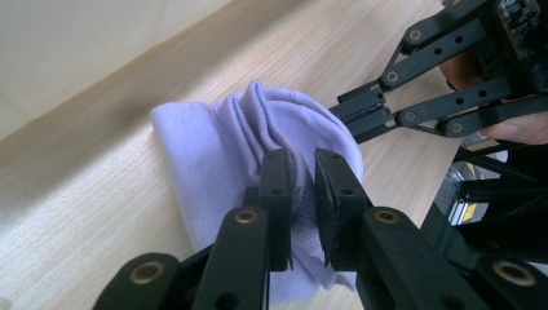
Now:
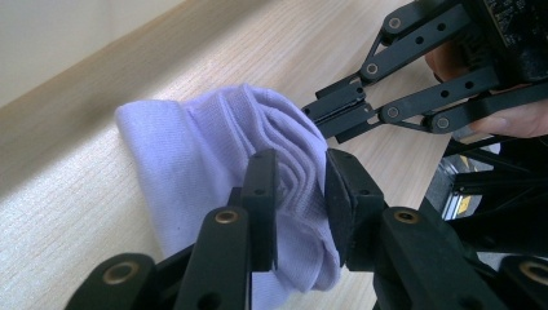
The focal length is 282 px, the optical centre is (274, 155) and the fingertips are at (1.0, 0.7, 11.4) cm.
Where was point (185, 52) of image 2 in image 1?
[217, 56]
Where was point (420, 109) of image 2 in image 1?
[436, 114]
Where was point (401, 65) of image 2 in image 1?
[419, 73]
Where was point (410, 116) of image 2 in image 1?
[426, 121]
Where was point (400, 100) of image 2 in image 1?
[417, 105]
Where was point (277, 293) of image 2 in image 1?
[298, 289]
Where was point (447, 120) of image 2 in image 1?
[461, 125]
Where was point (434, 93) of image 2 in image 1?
[450, 100]
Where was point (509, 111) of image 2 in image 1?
[520, 119]
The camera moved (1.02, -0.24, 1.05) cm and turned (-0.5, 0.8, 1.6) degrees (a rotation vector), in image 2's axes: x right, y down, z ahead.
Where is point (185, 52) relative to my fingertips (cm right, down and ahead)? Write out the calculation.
Same point in image 1: (217, 56)
Lens distortion: small
Without the rotation = (217, 56) rotated by (0.5, -0.8, -1.6) degrees = (210, 55)
Parallax in x = 210 - 185 = 25 px
Pixels from centre = 210 - 274 = -64 px
Depth = (focal length × move right - pixels from centre × move ahead) / parallax = (282 × 1.02 - (-64) × 1.05) / 25 = (287.64 - (-67.2)) / 25 = 354.84 / 25 = 14.2 cm
Right of the camera = (x - centre x) × depth / focal length = (185 - 274) × 14.2 / 282 = -4.5 cm
Down from the camera = (y - centre y) × depth / focal length = (52 - 155) × 14.2 / 282 = -5.2 cm
From the fingertips = (right, down, depth) - fingertips = (-4.5, -5.2, 14.2) - (1.0, 0.7, 11.4) = (-5.5, -5.9, 2.8) cm
Between the fingers? no
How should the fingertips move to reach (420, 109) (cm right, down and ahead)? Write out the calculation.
Same point in image 1: (436, 114)
Lens distortion: small
Without the rotation = (436, 114) rotated by (0.5, -0.8, -1.6) degrees = (430, 107)
Parallax in x = 430 - 420 = 10 px
Pixels from centre = 430 - 274 = 156 px
Depth = (focal length × move right - pixels from centre × move ahead) / parallax = (282 × 1.02 - 156 × 1.05) / 10 = (287.64 - 163.8) / 10 = 123.84 / 10 = 12.4 cm
Right of the camera = (x - centre x) × depth / focal length = (420 - 274) × 12.4 / 282 = 6.4 cm
Down from the camera = (y - centre y) × depth / focal length = (109 - 155) × 12.4 / 282 = -2.0 cm
From the fingertips = (right, down, depth) - fingertips = (6.4, -2.0, 12.4) - (1.0, 0.7, 11.4) = (5.4, -2.7, 1.0) cm
Between the fingers? no
